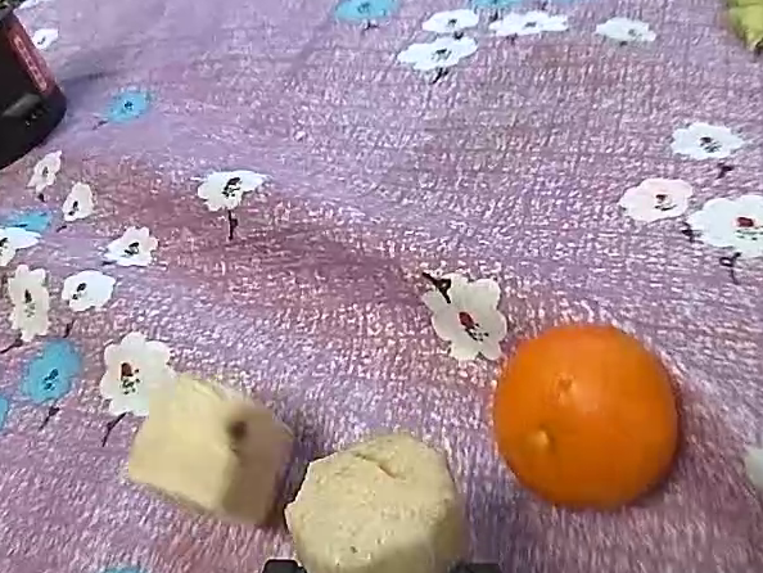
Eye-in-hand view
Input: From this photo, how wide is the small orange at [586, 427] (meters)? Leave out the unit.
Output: 0.032
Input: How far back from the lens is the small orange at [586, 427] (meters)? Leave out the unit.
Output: 0.129
